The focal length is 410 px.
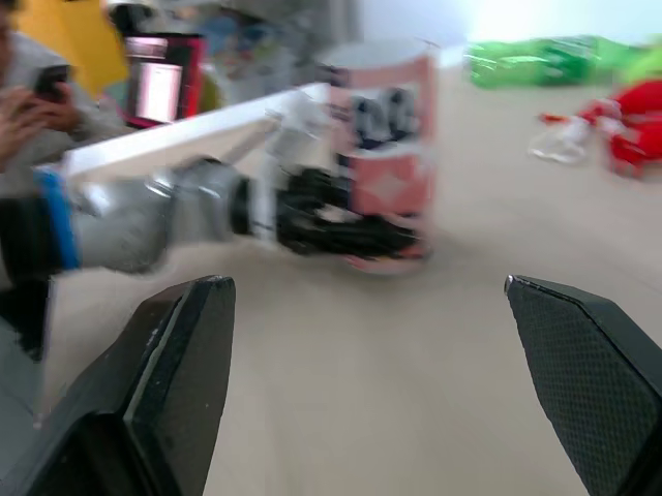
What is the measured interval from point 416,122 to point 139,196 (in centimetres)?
20.2

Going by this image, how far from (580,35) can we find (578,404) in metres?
0.73

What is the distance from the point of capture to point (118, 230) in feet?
0.92

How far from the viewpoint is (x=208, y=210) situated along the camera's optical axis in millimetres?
296

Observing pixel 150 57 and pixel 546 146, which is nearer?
pixel 546 146

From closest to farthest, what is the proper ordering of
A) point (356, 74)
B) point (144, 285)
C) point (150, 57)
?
point (356, 74) → point (144, 285) → point (150, 57)

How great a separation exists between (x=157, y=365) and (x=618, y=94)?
568 mm

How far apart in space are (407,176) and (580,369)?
0.22 meters

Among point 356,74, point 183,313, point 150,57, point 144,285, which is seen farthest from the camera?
point 150,57

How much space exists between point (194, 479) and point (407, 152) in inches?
9.48

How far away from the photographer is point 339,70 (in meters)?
0.24

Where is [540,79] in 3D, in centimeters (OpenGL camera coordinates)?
(30.6, 25.3, -58.2)

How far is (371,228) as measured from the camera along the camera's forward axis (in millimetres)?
287

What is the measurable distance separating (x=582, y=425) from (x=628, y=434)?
11mm

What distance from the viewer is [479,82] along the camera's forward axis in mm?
617

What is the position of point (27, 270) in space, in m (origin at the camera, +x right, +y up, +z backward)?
(-0.201, -0.013, -0.260)

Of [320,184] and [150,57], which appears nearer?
[320,184]

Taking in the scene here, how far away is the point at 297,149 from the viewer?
0.960 ft

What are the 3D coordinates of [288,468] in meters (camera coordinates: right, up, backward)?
(-0.022, -0.109, -0.199)

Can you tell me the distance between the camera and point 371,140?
26.2 cm

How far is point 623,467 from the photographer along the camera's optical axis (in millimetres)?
62

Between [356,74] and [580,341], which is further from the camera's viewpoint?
[356,74]

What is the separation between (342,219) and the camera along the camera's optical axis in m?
0.30
